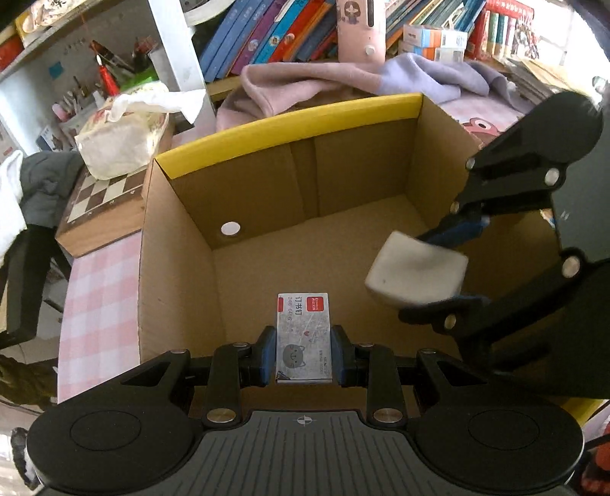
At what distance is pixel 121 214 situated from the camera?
0.878 feet

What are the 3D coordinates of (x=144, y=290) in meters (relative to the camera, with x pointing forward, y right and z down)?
(0.112, -0.072, 0.012)

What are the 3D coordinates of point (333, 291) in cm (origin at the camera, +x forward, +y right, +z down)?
(23.1, 2.3, 2.2)

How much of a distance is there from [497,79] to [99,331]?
0.75 metres

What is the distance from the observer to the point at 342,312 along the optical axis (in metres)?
0.22

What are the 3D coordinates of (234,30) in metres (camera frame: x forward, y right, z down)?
(0.358, -0.124, -0.404)

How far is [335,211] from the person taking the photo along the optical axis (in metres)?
0.27

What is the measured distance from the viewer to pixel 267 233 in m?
0.27

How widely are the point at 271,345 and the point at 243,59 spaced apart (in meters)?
0.50

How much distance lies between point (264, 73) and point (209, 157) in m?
0.25

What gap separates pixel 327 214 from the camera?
27.2 cm

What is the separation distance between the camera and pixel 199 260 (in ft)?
0.70

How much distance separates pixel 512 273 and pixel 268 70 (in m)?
0.39

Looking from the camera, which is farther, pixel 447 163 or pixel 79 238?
pixel 79 238

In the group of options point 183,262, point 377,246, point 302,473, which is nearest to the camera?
point 302,473

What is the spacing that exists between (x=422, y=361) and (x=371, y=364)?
0.02 m

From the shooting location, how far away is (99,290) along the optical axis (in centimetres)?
25.7

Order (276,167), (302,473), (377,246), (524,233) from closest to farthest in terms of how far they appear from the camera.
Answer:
(302,473) → (524,233) → (276,167) → (377,246)

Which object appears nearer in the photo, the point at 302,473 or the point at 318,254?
the point at 302,473

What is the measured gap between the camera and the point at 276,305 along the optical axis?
0.752 feet

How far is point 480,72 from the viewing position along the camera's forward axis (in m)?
0.39

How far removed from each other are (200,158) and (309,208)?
0.11 meters

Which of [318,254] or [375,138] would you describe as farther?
[318,254]
